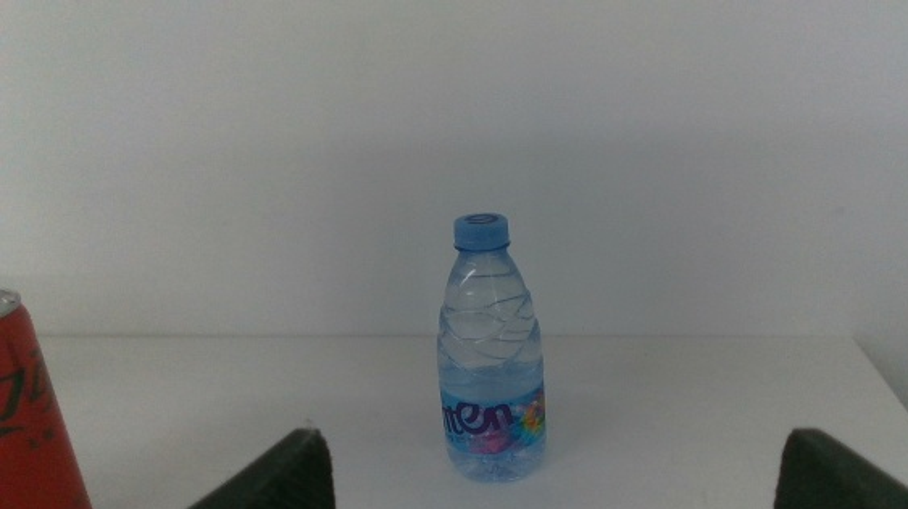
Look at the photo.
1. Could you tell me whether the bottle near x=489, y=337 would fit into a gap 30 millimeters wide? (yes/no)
no
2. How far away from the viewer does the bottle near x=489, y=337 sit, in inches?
16.7 inches
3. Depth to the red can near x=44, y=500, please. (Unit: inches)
15.5 inches
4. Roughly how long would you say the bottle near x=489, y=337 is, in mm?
164 millimeters
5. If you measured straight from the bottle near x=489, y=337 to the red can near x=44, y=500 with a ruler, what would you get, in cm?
25.6 centimeters
